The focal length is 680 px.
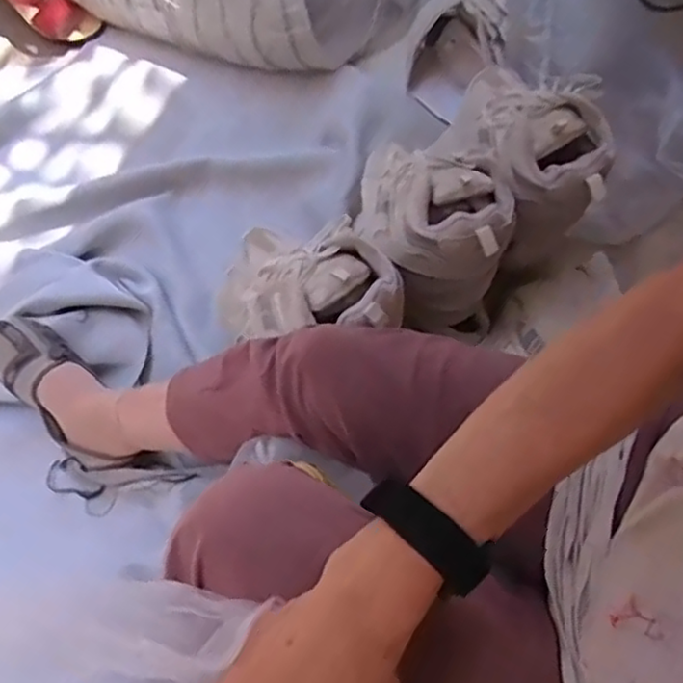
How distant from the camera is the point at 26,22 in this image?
1.189 m

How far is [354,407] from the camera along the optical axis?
529 mm

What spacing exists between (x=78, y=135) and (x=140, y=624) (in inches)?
37.06

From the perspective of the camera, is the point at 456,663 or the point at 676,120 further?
the point at 676,120

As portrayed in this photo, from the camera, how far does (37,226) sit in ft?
3.299

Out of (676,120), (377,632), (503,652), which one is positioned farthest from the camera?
(676,120)

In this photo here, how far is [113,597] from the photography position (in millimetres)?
351

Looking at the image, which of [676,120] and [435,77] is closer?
[676,120]

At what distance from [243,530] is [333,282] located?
326 millimetres

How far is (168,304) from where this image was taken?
0.932m

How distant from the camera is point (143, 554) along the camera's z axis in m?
0.777

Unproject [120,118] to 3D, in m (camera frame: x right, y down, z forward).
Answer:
(-0.344, -0.352, 1.121)

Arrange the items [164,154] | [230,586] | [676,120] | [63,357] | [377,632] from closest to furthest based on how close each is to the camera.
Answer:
[377,632] < [230,586] < [63,357] < [676,120] < [164,154]

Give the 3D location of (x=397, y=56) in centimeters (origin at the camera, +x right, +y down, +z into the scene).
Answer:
(9.4, -46.6, 112.4)

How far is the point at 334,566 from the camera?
0.312 metres

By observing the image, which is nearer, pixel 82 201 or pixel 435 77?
pixel 82 201

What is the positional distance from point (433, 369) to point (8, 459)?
61.8cm

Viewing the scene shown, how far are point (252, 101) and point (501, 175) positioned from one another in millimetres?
539

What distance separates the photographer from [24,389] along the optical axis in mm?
823

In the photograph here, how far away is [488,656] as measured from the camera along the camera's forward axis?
414mm

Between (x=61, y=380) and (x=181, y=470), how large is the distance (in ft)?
0.565

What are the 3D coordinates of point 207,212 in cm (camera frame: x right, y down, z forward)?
(-18.6, -18.1, 98.9)

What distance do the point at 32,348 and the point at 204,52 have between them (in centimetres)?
59.4
